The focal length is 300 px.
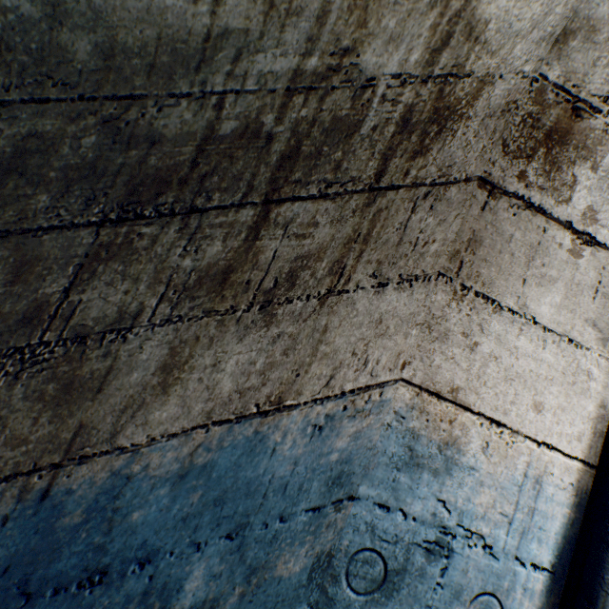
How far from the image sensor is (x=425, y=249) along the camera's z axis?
91 centimetres

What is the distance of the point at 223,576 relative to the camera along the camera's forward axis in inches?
29.3

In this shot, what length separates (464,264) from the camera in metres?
0.93

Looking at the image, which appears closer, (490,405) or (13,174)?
(13,174)

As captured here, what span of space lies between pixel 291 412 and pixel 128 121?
0.82 metres

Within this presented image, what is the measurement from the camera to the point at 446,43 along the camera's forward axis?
82 centimetres

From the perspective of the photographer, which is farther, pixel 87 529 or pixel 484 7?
pixel 484 7

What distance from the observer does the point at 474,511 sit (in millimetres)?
865

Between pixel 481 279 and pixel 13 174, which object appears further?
pixel 481 279

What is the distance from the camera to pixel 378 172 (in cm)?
87

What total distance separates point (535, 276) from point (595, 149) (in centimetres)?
44

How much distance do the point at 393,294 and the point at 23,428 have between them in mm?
973

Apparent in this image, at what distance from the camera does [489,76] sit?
0.88 meters

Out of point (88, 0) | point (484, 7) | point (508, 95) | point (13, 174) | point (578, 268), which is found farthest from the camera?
point (578, 268)

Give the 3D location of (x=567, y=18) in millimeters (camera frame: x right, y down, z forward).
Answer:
(740, -805, 857)

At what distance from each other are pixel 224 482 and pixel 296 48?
1.09 metres

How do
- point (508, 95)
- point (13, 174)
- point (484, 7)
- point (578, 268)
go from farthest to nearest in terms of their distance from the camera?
point (578, 268) → point (508, 95) → point (484, 7) → point (13, 174)

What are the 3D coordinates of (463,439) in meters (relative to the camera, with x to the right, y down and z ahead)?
(0.46, 0.39, 0.88)

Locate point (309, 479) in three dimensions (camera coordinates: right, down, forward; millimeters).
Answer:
(14, 457, 797)

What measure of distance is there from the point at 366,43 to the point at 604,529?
56.5 inches

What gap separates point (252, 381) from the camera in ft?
2.60

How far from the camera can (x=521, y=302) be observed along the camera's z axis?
3.11 ft

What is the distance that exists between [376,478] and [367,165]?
867 millimetres
